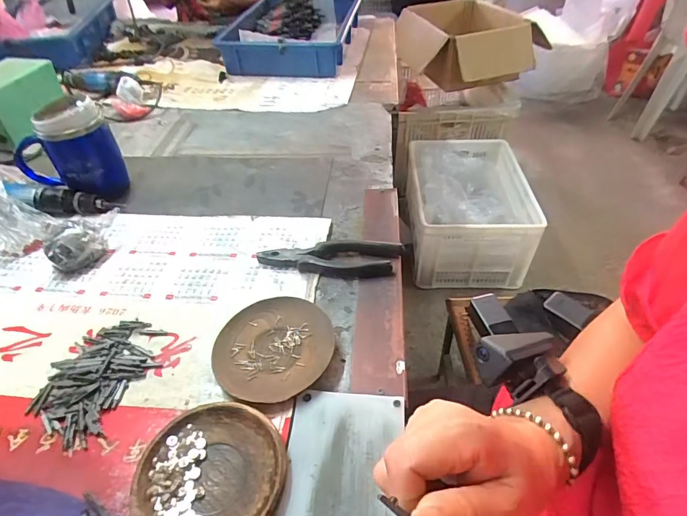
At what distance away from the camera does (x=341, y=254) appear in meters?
0.502

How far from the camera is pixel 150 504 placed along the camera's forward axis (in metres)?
0.303

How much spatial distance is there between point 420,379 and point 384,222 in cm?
67.8

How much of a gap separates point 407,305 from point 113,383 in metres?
0.953

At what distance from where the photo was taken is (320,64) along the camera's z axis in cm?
93.0

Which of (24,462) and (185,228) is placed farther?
(185,228)

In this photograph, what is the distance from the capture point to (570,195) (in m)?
1.665

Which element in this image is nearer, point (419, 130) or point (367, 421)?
point (367, 421)

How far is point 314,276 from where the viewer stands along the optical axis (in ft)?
1.566

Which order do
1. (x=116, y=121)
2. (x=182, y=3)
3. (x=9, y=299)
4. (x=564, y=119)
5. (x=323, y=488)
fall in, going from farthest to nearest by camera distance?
(x=564, y=119), (x=182, y=3), (x=116, y=121), (x=9, y=299), (x=323, y=488)

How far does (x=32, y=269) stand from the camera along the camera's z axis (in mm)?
518

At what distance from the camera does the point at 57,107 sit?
55.2 cm

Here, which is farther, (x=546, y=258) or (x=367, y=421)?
(x=546, y=258)

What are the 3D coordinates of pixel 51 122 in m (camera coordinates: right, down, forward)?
(-0.385, -0.178, 0.544)

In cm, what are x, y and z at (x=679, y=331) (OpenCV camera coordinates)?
(17.4, 3.8, 21.4)

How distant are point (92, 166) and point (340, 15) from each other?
976 mm

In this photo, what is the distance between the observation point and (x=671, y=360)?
215mm

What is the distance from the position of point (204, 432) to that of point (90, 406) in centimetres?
11.7

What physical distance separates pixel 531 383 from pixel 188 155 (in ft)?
2.103

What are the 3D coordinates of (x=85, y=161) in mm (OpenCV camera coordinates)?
(-360, -135, 577)

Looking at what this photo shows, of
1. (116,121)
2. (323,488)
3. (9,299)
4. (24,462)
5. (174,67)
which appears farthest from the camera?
(174,67)

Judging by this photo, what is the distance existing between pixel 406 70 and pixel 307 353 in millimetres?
1773

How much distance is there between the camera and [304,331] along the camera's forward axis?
16.32 inches
